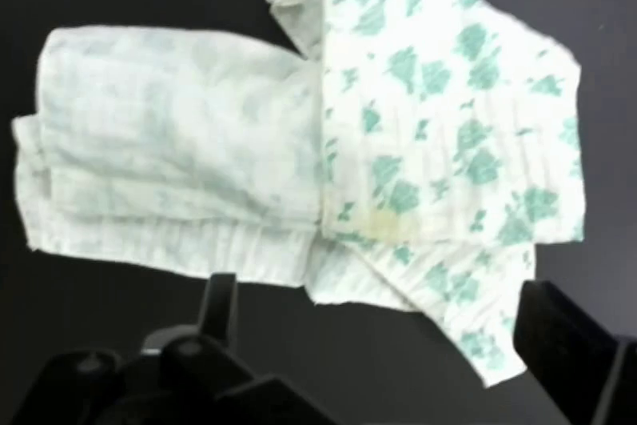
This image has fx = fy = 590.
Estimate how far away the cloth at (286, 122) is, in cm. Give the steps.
Actual size ≈ 24.1 cm
Opposite edges: (44, 49), (584, 212)
Size in the image = √((584 − 44)² + (212 − 49)²) = 564 px
Distance from the camera = focal length × actual size ÷ size in the image = 590 × 24.1 ÷ 564 = 25.2 cm
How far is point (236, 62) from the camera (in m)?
0.252
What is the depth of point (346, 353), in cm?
32.9
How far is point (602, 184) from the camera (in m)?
0.288
